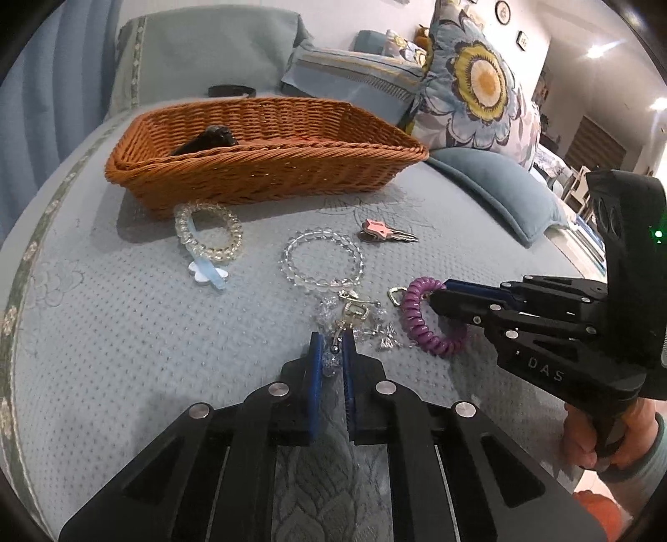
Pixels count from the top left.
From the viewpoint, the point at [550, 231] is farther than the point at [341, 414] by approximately 35.4cm.
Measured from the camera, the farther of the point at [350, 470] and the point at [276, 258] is the point at [276, 258].
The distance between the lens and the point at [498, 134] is 42.3cm.
